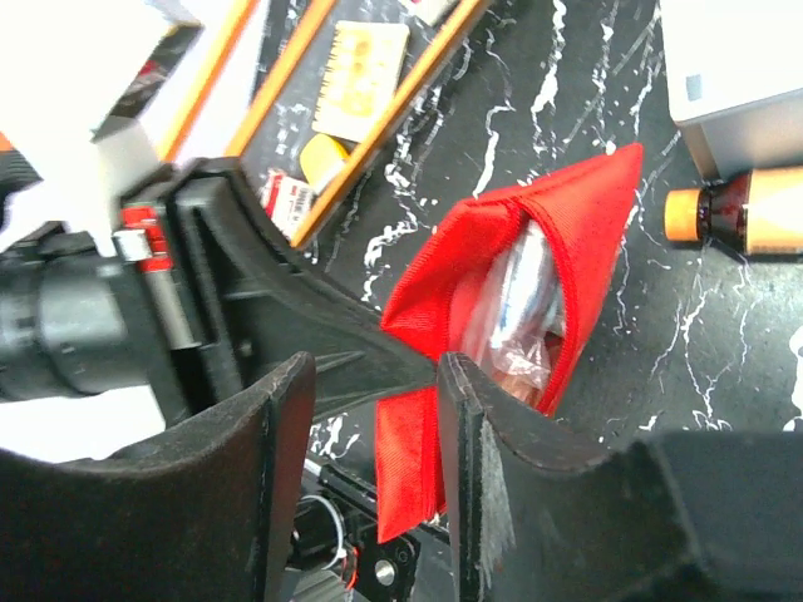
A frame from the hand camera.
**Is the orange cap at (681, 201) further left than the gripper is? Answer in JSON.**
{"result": false}

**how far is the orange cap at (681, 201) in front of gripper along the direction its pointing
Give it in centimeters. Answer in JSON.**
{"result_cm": 13.2}

